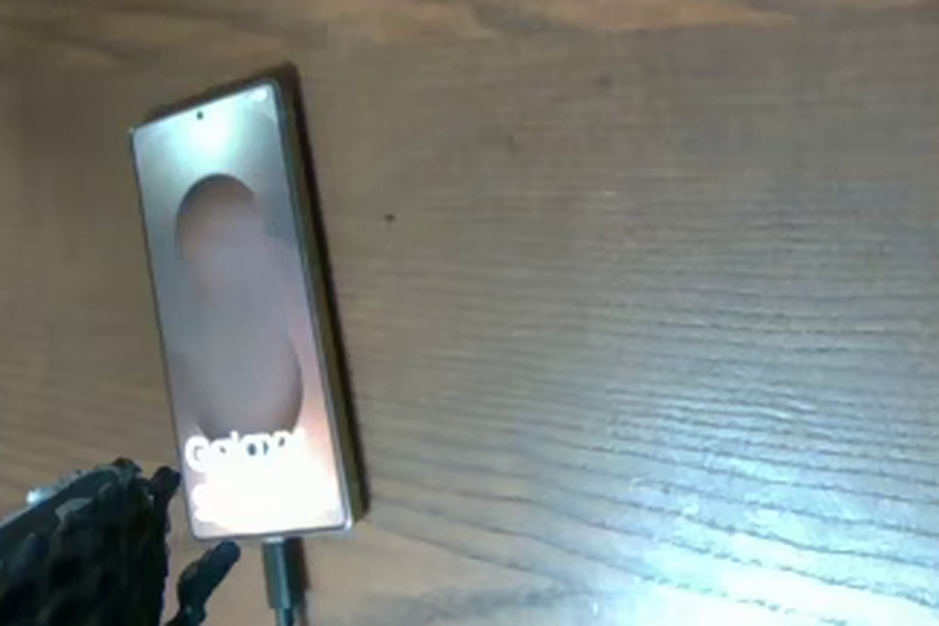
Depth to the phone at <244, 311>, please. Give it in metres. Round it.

0.34 m

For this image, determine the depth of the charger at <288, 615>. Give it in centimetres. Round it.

34 cm

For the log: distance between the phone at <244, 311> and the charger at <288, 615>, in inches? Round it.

4 in

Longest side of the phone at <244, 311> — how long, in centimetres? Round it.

16 cm

